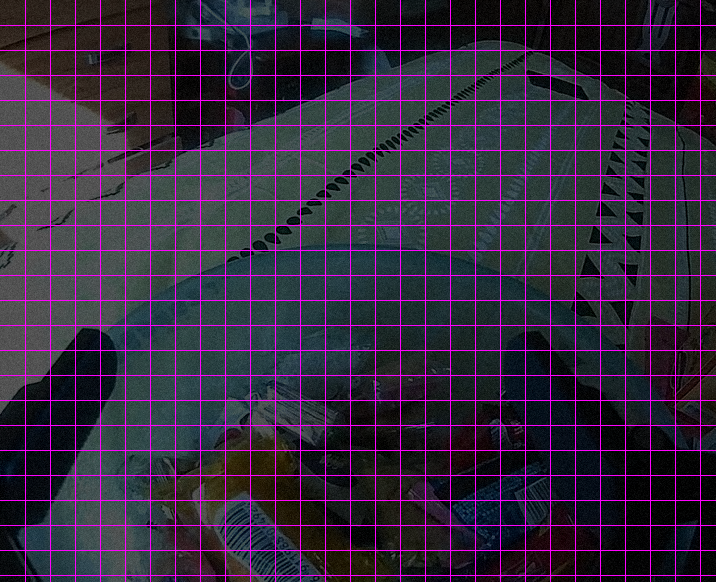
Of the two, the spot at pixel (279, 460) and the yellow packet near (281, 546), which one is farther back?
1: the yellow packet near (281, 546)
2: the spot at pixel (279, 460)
2
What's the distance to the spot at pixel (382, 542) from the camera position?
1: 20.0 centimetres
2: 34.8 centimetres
1
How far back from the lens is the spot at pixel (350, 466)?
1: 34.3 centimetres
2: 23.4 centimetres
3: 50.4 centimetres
2
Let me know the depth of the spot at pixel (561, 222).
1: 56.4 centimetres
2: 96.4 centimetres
1
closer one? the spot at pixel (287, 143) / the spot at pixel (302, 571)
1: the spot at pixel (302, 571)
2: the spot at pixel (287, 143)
1
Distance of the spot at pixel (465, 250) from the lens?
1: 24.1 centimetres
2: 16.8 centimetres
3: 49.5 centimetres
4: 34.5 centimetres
3
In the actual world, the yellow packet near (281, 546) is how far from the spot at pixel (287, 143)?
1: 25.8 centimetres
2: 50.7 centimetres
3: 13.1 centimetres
2
